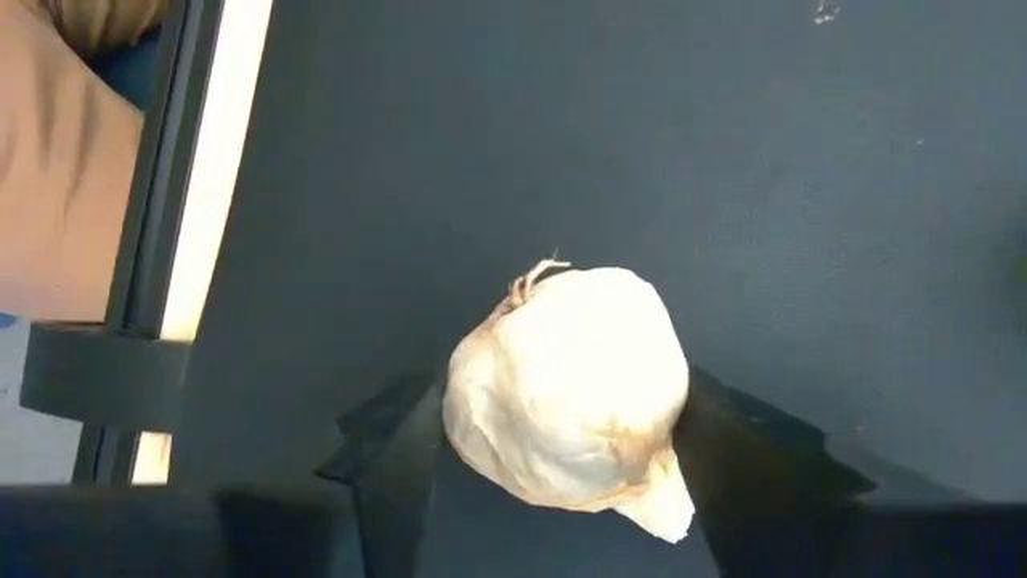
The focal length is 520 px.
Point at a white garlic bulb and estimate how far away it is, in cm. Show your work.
Pixel: (568, 368)
Edges: (552, 506), (617, 269)
Size in the image = √((617 − 552)² + (506 − 269)²) = 246 px
Actual size ≈ 4.4 cm
Depth = focal length × actual size / size in the image = 520 × 4.4 / 246 = 9.3 cm
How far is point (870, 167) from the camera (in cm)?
12.5
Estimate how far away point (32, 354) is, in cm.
15.1
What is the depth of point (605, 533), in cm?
12.9
